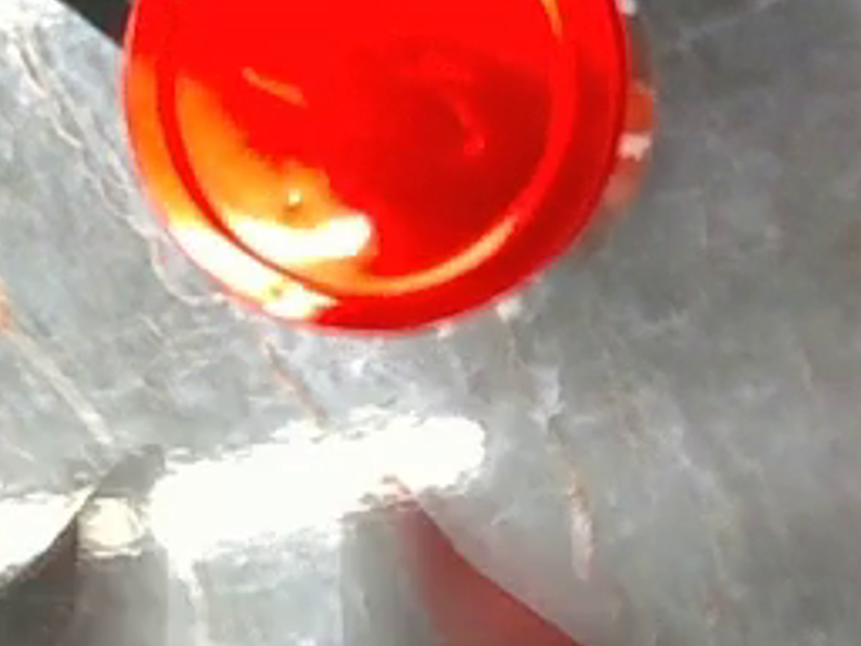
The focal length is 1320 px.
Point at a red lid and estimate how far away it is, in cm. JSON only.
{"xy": [378, 38], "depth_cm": 15.8}
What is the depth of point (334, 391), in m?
0.30
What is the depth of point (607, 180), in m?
0.15
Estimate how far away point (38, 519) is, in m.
0.33
